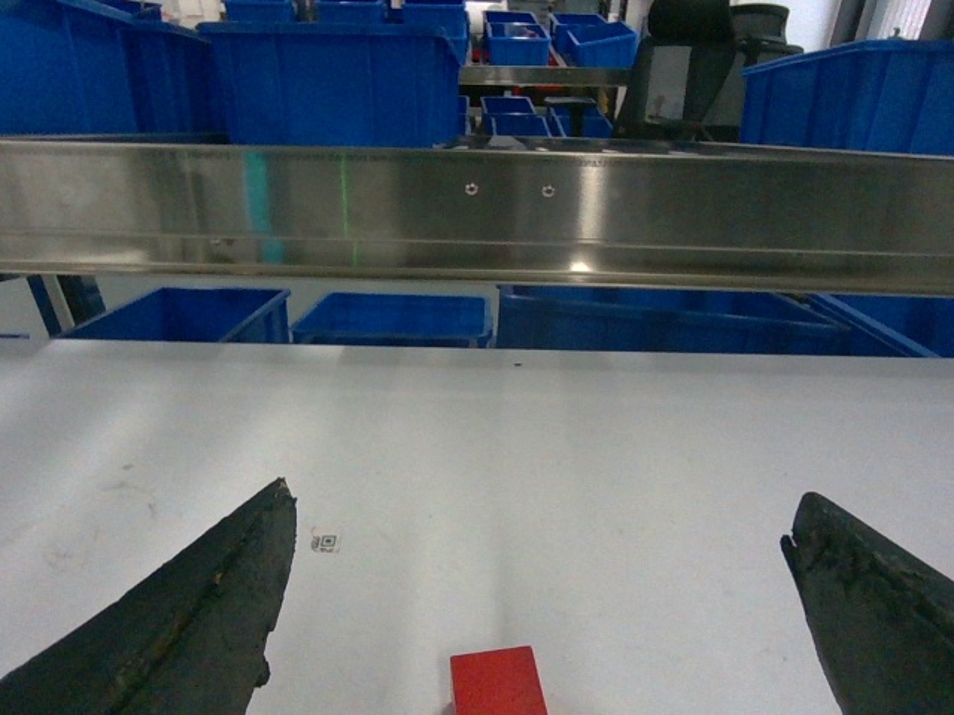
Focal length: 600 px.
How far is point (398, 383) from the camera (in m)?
0.489
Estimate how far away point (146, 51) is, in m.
0.817
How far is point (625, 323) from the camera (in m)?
0.794
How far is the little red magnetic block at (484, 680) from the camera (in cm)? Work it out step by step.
Actual span ≈ 3.5 cm
Endpoints: (452, 680), (538, 680)
Span in pixels = 538 - 452 = 86 px
Distance from the camera = focal length * actual span / span in pixels = 600 * 3.5 / 86 = 24.4 cm
